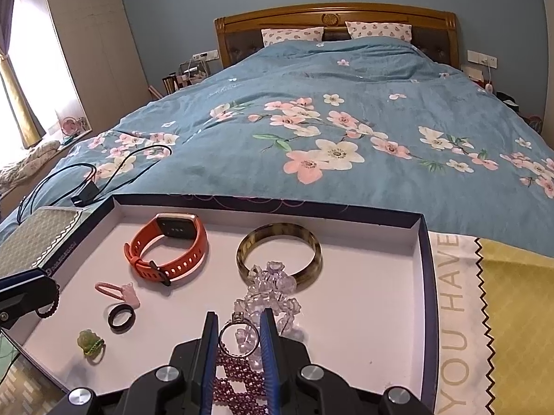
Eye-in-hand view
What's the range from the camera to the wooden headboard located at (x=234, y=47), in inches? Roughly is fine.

71 in

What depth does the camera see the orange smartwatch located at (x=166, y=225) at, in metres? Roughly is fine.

0.24 m

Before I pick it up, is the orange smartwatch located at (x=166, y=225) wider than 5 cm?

Yes

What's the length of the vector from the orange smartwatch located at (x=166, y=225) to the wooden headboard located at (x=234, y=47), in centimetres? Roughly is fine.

221 cm

